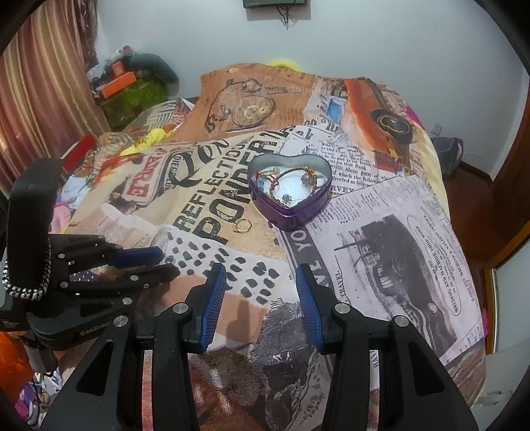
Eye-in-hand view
Tell me the distance from the viewpoint to the collage cloth located at <177, 196>. No need to be exact.
I'd estimate 10 inches.
How wide is the heart-shaped tin located at <286, 217> where the fingers would close on it? No need to be exact.
Around 3 inches, I'd say.
Tell me the distance between the heart-shaped tin located at <286, 217> and the collage cloth located at <177, 196>. No need to be exact.
About 6 inches apart.
